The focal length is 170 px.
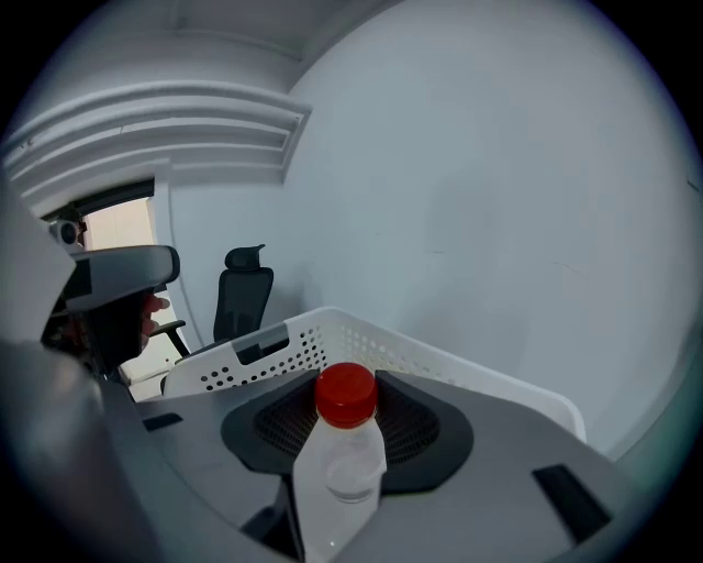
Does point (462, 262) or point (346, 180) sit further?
point (346, 180)

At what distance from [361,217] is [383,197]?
0.15 metres

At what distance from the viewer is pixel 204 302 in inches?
41.40

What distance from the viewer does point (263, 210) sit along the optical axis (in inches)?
46.78

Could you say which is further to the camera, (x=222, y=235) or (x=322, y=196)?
(x=222, y=235)

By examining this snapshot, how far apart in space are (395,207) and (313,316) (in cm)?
58.4

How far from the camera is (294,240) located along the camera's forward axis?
125.8 centimetres

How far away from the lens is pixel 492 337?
476mm

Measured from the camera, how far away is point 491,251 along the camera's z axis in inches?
17.08

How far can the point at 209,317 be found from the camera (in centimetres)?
109.3

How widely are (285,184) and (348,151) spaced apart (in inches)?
28.96

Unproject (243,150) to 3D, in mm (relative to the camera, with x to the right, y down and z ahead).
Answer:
(-816, -1049, 930)

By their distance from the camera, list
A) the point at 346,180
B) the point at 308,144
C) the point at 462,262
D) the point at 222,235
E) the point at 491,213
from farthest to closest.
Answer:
the point at 222,235, the point at 308,144, the point at 346,180, the point at 462,262, the point at 491,213

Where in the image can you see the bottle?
(343, 463)

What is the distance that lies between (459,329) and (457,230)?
0.37 metres

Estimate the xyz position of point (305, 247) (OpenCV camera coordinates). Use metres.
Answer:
(-0.321, -0.284, 1.173)

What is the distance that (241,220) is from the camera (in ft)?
3.61

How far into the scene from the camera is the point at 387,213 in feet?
2.20
